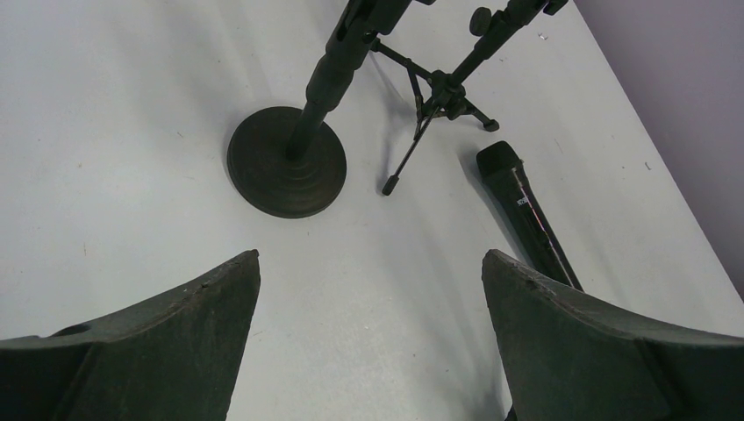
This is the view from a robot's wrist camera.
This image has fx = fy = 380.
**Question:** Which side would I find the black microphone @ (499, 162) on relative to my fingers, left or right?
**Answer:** Right.

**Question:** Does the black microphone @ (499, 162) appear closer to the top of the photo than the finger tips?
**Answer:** Yes.

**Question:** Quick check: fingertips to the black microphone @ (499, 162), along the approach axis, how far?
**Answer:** 229 millimetres.

